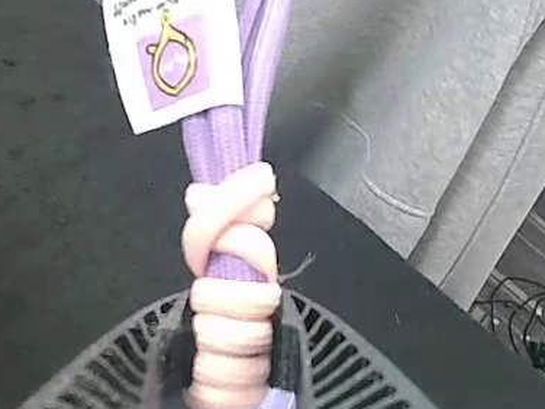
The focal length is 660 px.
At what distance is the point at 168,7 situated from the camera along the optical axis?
0.129 meters

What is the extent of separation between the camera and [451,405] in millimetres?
380

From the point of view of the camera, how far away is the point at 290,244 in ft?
1.349

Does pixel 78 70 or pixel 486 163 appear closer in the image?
pixel 78 70

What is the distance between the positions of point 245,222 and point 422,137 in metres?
0.449

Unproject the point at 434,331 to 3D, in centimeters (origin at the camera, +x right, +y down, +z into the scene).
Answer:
(10.0, 7.8, 40.5)

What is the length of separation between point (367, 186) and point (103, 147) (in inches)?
11.05

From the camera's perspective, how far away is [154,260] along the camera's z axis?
379 millimetres

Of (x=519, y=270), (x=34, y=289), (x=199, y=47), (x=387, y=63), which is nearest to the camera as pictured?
(x=199, y=47)

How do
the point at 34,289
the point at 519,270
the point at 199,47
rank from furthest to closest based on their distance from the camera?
the point at 519,270 > the point at 34,289 > the point at 199,47

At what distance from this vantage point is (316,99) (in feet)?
2.097

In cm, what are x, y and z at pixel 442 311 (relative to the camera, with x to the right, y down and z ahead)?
(10.8, 6.7, 41.5)

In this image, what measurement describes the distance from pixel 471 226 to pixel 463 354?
235 millimetres

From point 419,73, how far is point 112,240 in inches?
11.65

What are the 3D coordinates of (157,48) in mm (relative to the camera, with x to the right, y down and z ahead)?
(-23, -31, 131)

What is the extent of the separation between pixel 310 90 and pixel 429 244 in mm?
189

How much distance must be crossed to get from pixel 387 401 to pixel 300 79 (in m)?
0.550

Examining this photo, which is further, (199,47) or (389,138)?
(389,138)

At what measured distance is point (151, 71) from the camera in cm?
13.2

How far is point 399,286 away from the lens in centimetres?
41.7

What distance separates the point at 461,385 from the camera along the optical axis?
39.0 centimetres

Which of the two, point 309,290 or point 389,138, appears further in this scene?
point 389,138

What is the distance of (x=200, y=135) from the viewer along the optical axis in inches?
5.14
